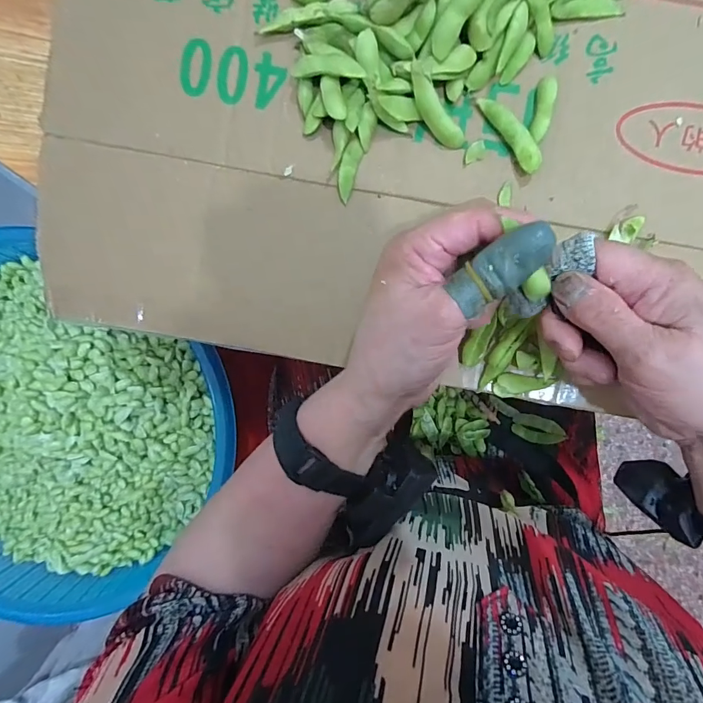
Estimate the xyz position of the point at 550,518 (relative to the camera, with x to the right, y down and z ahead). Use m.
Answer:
(0.178, 0.148, 0.331)

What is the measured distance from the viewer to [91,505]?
1.562 ft

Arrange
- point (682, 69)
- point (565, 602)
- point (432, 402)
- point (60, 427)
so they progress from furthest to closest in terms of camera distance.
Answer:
1. point (432, 402)
2. point (60, 427)
3. point (682, 69)
4. point (565, 602)

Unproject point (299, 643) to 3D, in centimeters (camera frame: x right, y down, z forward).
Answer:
(-2.4, 14.8, 20.1)

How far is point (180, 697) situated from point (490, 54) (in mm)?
383

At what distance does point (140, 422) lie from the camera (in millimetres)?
434

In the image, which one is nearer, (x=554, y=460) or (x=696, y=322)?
(x=696, y=322)

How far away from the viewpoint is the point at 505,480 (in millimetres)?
406

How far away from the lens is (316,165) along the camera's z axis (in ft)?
0.924

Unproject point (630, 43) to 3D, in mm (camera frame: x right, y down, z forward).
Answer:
(176, -190, 248)

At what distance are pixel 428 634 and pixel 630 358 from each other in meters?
0.171

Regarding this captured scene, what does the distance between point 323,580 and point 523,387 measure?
0.567 ft

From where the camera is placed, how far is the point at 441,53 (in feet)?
0.818

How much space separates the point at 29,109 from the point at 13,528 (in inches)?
17.91

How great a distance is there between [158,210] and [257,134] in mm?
82

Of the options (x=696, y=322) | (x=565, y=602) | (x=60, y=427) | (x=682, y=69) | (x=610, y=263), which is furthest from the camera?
(x=60, y=427)

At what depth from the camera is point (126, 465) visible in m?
0.447

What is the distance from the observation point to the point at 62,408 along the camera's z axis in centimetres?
40.5

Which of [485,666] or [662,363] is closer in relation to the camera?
[662,363]

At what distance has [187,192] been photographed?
0.291m

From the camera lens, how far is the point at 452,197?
0.877 ft

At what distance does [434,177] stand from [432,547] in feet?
0.814

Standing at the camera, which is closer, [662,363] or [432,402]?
[662,363]
